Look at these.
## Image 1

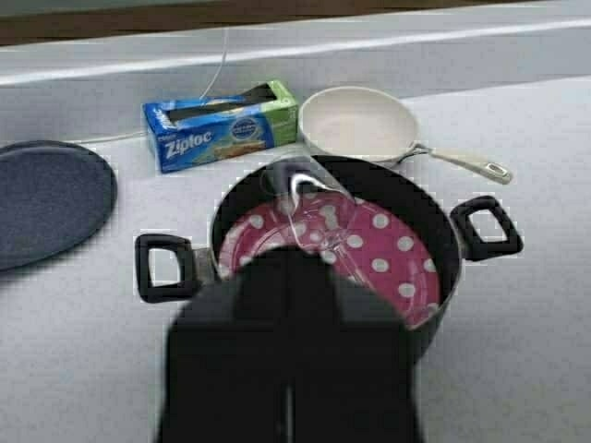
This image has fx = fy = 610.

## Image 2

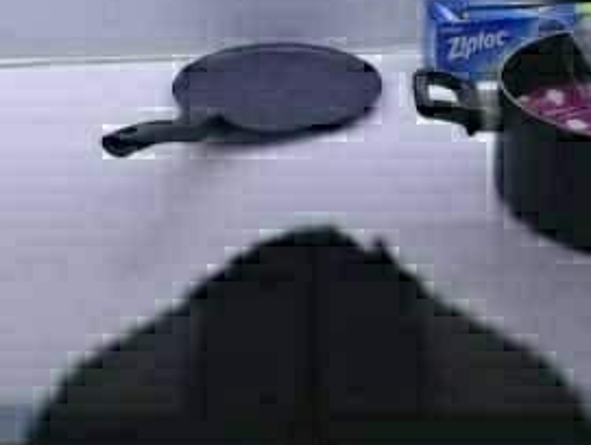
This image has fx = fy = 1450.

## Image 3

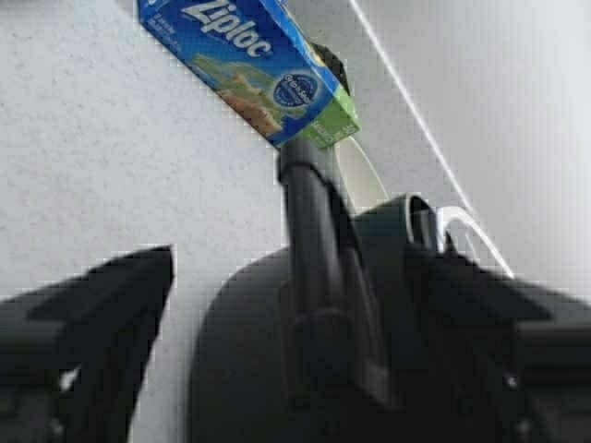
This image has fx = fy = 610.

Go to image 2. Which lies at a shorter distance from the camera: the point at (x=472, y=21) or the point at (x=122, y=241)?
The point at (x=122, y=241).
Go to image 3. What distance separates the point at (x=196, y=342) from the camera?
Approximately 22.3 cm.
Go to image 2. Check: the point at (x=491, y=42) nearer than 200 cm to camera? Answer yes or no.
Yes.
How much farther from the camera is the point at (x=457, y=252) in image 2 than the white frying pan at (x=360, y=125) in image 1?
24.6 cm.
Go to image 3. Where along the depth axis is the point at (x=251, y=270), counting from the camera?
Approximately 25.5 cm.
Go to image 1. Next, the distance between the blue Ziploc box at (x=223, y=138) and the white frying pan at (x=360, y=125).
Approximately 19.6 cm.
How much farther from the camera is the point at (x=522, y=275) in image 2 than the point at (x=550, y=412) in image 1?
47.7 cm.
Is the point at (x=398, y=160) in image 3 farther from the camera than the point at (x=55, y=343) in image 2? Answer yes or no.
No.
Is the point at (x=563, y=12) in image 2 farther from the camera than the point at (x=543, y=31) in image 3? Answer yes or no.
Yes.
